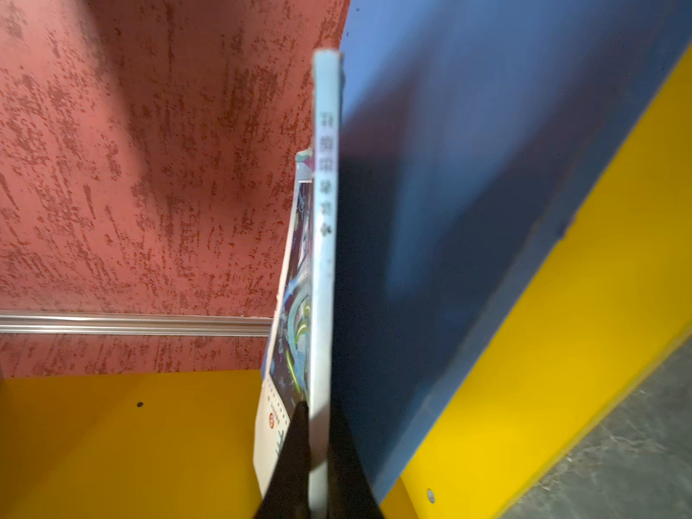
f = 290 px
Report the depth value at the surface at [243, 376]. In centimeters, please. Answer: about 34.3 cm
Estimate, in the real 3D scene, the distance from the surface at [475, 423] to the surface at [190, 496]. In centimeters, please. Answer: about 24.2 cm
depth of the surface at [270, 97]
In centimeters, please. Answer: about 31.6 cm
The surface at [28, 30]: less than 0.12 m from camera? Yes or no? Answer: no
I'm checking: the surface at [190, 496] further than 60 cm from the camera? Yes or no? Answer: no
